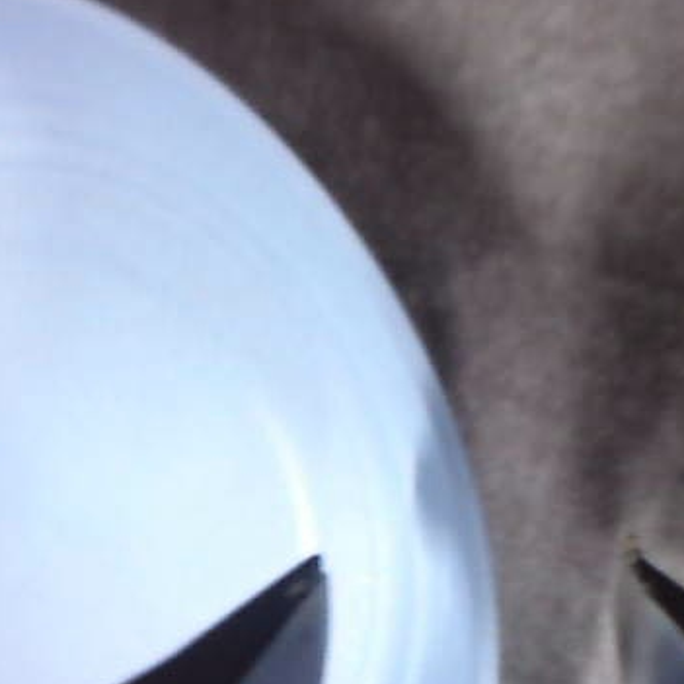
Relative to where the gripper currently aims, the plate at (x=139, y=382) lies 65mm left and 16mm up.
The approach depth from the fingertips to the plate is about 55mm.
